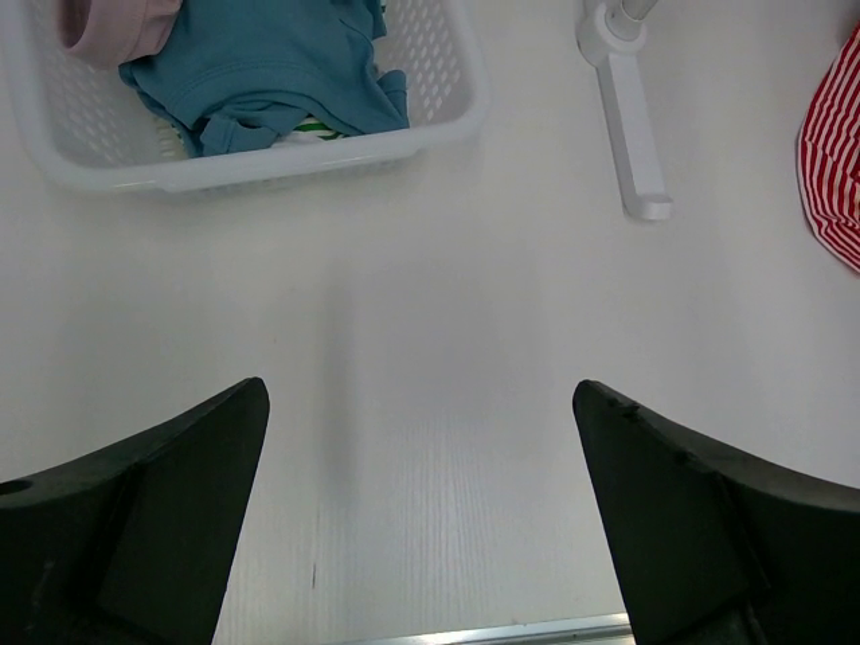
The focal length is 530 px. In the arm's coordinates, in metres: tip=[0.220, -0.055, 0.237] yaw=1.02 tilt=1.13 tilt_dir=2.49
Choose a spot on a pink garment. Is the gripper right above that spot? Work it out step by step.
Pink garment: pixel (105, 32)
Spot straight below the gripper: (361, 433)
Gap right in the picture: about -0.162 m
Gap up in the picture: about 0.212 m
Picture right, in the arm's axes = (cos(yaw), sin(yaw)) = (cos(1.02), sin(1.02)) = (0.523, 0.852)
Picture up, in the arm's axes = (-sin(yaw), cos(yaw)) = (-0.852, 0.523)
Move = gap right * picture right + gap up * picture up = -0.162 * (0.523, 0.852) + 0.212 * (-0.852, 0.523) = (-0.265, -0.027) m
Goal = tip + move = (0.220, -0.055) + (-0.265, -0.027) = (-0.045, -0.082) m
Length of the move = sqrt((-0.265)^2 + (-0.027)^2) = 0.266 m
Lined up (within 0.02 m)? 0.266 >= 0.02, so no
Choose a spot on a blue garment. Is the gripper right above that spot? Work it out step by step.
Blue garment: pixel (243, 70)
Spot straight below the gripper: (361, 433)
Gap right in the picture: about -0.090 m
Gap up in the picture: about 0.213 m
Picture right, in the arm's axes = (cos(yaw), sin(yaw)) = (cos(1.02), sin(1.02)) = (0.523, 0.852)
Picture up, in the arm's axes = (-sin(yaw), cos(yaw)) = (-0.852, 0.523)
Move = gap right * picture right + gap up * picture up = -0.090 * (0.523, 0.852) + 0.213 * (-0.852, 0.523) = (-0.229, 0.035) m
Goal = tip + move = (0.220, -0.055) + (-0.229, 0.035) = (-0.009, -0.020) m
Length of the move = sqrt((-0.229)^2 + 0.035^2) = 0.232 m
Lined up (within 0.02 m)? 0.232 >= 0.02, so no
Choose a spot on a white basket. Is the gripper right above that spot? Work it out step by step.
White basket: pixel (88, 131)
Spot straight below the gripper: (361, 433)
Gap right in the picture: about -0.175 m
Gap up in the picture: about 0.168 m
Picture right, in the arm's axes = (cos(yaw), sin(yaw)) = (cos(1.02), sin(1.02)) = (0.523, 0.852)
Picture up, in the arm's axes = (-sin(yaw), cos(yaw)) = (-0.852, 0.523)
Move = gap right * picture right + gap up * picture up = -0.175 * (0.523, 0.852) + 0.168 * (-0.852, 0.523) = (-0.235, -0.061) m
Goal = tip + move = (0.220, -0.055) + (-0.235, -0.061) = (-0.015, -0.116) m
Length of the move = sqrt((-0.235)^2 + (-0.061)^2) = 0.243 m
Lined up (within 0.02 m)? 0.243 >= 0.02, so no
